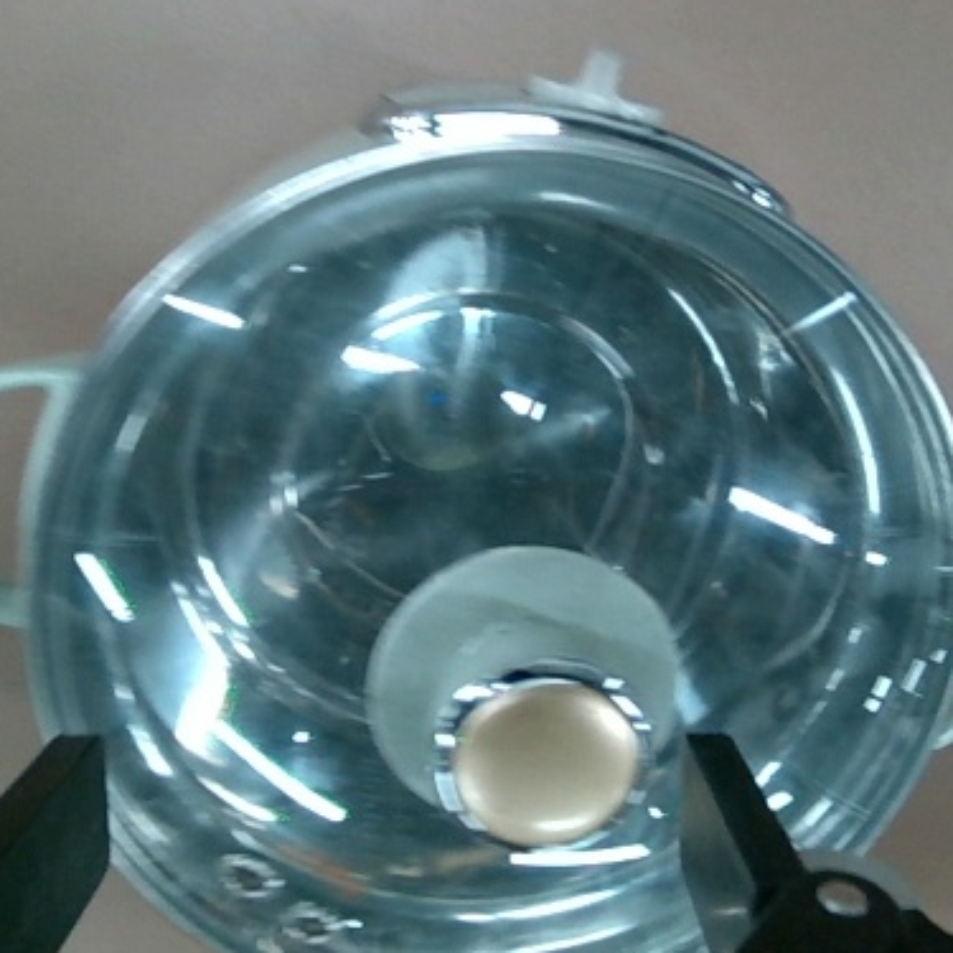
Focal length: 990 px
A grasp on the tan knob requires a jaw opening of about 38 mm.
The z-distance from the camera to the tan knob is 197 mm.
